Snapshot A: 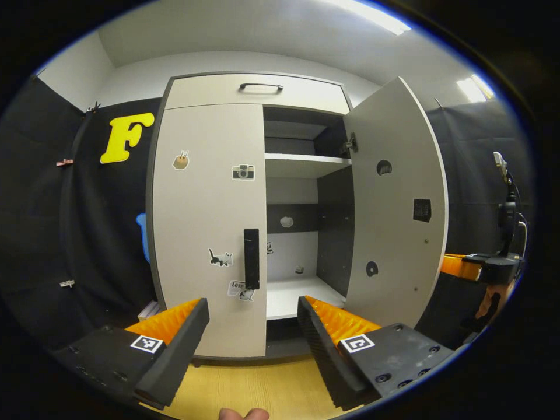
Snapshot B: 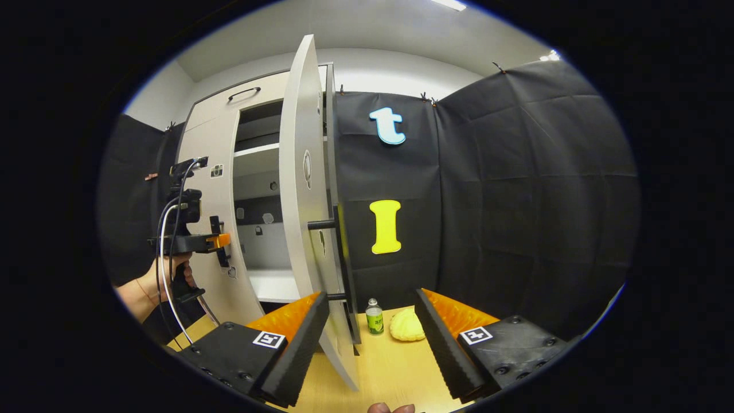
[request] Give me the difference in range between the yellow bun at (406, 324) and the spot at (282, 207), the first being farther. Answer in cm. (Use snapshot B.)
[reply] 41.0 cm
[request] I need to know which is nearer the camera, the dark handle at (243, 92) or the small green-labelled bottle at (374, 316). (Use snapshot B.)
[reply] The dark handle
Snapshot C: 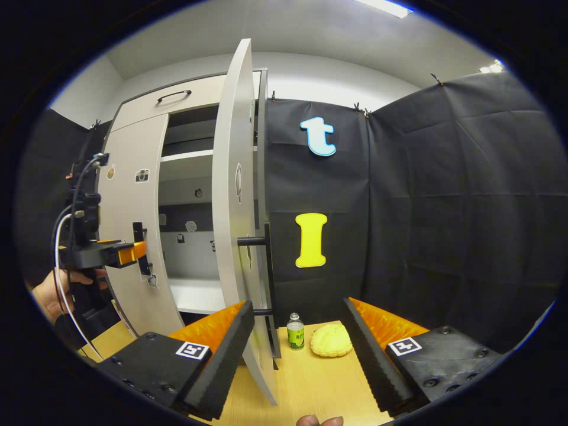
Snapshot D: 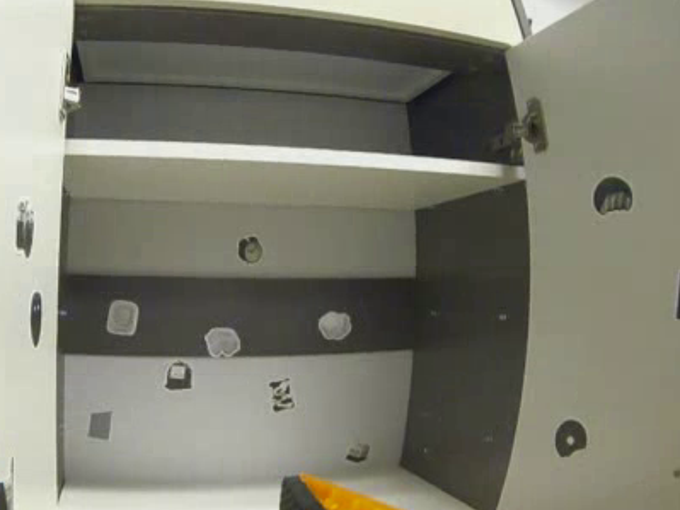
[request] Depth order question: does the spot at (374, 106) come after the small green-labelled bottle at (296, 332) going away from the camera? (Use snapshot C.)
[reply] Yes
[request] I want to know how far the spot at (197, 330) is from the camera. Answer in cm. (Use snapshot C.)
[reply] 8.8 cm
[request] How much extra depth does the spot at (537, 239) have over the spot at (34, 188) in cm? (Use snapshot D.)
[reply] 26.2 cm
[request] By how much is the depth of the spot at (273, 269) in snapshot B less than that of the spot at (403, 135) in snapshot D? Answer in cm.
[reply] 22.8 cm
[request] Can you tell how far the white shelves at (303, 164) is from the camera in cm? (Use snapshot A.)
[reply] 51.9 cm
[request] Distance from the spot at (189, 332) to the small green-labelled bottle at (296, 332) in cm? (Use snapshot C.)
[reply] 64.8 cm
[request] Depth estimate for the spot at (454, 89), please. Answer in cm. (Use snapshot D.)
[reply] 72.1 cm
